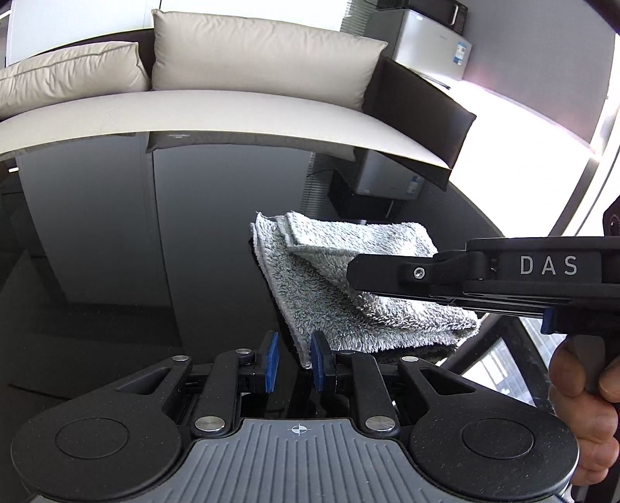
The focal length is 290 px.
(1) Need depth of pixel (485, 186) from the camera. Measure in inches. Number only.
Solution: 48.6
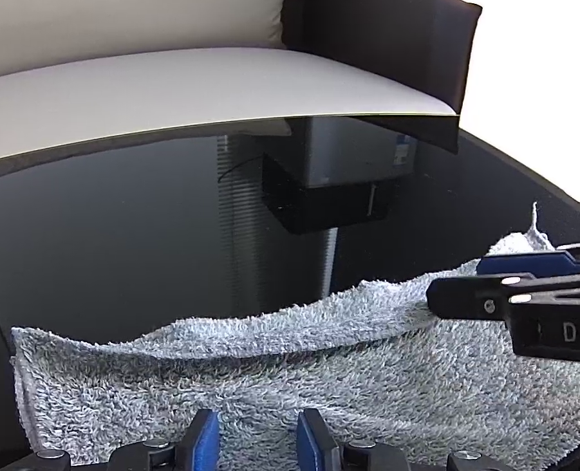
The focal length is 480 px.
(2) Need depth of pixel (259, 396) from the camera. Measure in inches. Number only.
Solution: 6.7
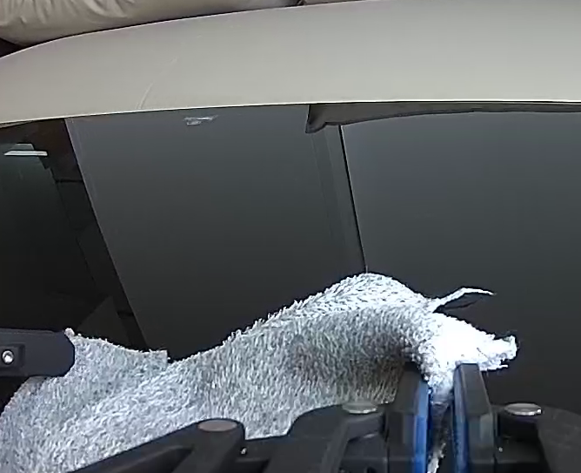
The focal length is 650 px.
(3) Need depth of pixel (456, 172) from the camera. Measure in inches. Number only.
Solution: 15.3
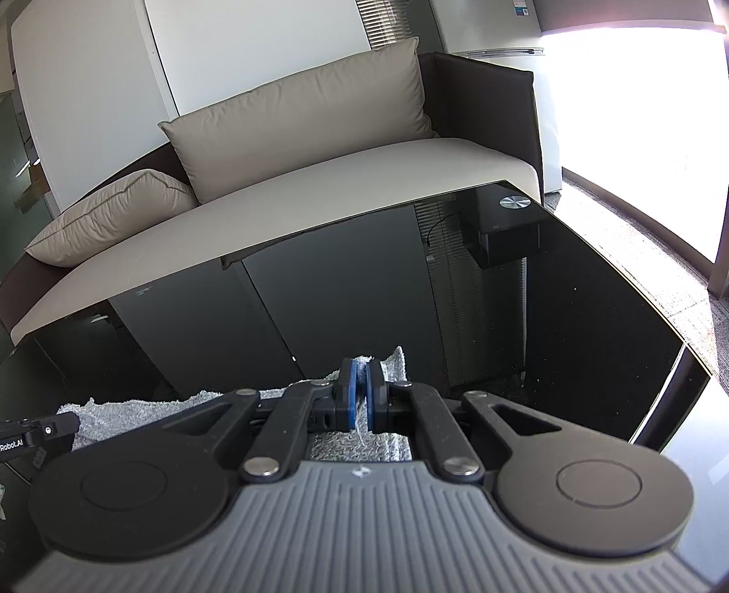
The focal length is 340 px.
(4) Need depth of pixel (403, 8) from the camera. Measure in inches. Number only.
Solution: 49.7
